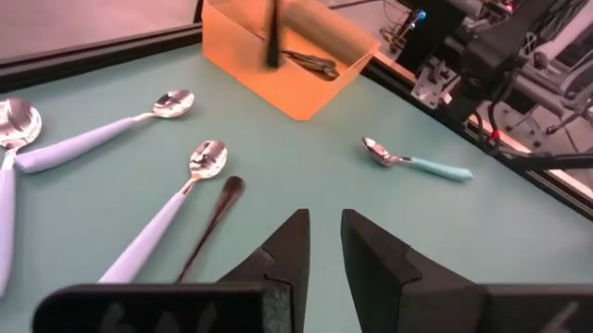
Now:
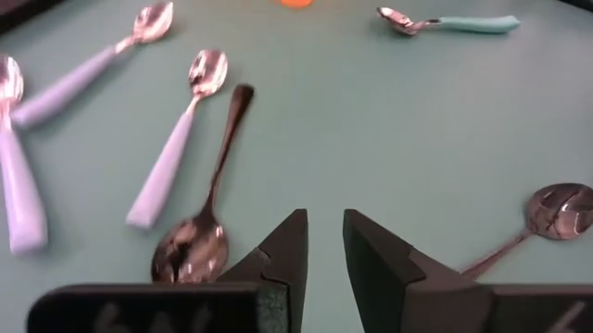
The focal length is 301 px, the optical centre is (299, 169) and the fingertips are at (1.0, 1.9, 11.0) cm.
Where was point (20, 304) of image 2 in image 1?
out of view
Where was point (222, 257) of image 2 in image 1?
out of view
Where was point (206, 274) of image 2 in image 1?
out of view
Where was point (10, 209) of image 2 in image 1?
out of view
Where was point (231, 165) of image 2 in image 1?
[209, 246]
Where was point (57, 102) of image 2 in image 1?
[66, 153]
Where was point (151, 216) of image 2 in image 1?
[125, 280]
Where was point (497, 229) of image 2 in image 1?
out of view
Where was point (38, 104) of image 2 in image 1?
[47, 151]
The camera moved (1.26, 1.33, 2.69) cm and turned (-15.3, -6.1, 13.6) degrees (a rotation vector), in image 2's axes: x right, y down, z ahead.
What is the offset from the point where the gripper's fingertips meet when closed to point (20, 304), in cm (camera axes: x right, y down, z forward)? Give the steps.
In image 1: out of view, so can't triangulate
Estimated depth ~ 14.8 cm
Right of the camera = (x - centre x) * depth / focal length = (20 - 299) * 14.8 / 301 = -13.7 cm
Down from the camera = (y - centre y) * depth / focal length = (304 - 169) * 14.8 / 301 = 6.6 cm
Offset = (right, down, depth) - fingertips = (-13.7, 6.6, 14.8) - (1.0, 1.9, 11.0) = (-14.7, 4.7, 3.8) cm
Would the fingertips close on that exact spot? no
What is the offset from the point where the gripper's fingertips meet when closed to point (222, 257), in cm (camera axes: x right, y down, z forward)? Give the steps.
In image 1: out of view, so can't triangulate
Estimated depth ~ 16.6 cm
Right of the camera = (x - centre x) * depth / focal length = (222 - 299) * 16.6 / 301 = -4.2 cm
Down from the camera = (y - centre y) * depth / focal length = (257 - 169) * 16.6 / 301 = 4.9 cm
Offset = (right, down, depth) - fingertips = (-4.2, 4.9, 16.6) - (1.0, 1.9, 11.0) = (-5.2, 3.0, 5.6) cm
Would the fingertips close on that exact spot? no
